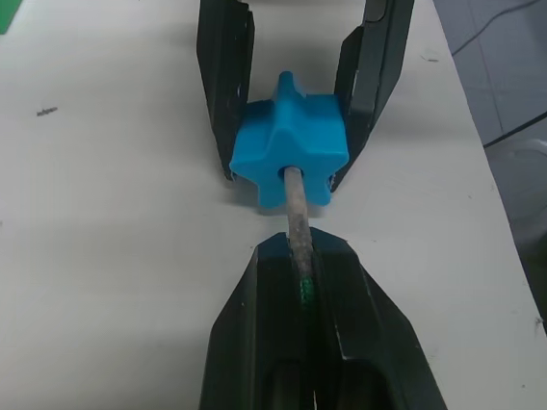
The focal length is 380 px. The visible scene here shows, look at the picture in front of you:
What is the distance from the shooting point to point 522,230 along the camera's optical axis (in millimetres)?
275

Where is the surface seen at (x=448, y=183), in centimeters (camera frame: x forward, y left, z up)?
(13.6, -6.2, 0.8)

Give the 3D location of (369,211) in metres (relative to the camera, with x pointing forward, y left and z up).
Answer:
(0.127, -0.032, -0.002)

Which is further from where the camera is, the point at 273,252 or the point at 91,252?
the point at 91,252

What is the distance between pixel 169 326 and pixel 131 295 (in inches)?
0.59

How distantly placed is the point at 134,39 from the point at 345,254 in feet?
0.465

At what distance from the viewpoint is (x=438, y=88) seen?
0.523ft

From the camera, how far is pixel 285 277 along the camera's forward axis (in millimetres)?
71

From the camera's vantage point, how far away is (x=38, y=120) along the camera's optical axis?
0.141 metres

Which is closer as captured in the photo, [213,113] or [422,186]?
[213,113]

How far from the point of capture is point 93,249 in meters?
0.116

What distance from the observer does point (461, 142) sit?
0.147m

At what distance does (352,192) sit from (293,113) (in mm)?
38

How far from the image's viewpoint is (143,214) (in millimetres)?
122

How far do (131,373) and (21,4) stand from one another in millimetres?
182

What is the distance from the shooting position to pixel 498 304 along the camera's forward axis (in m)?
0.115

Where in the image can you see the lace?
(294,217)
